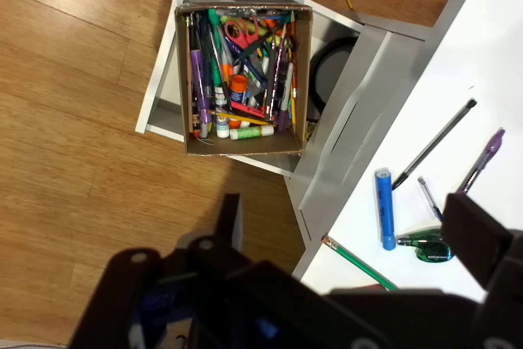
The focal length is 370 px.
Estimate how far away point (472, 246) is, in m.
0.137
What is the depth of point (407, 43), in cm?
49.6
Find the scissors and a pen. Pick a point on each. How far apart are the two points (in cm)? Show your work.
Scissors: pixel (239, 32), depth ≈ 59.6 cm
Pen: pixel (470, 104), depth ≈ 43.8 cm
Difference in the image plane ≈ 31.7 cm
Depth difference = 59.6 - 43.8 = 15.8 cm
Distance = √(difference in the image plane² + depth difference²) = √(31.7² + 15.8²) = 35.4 cm
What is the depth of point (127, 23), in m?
1.038
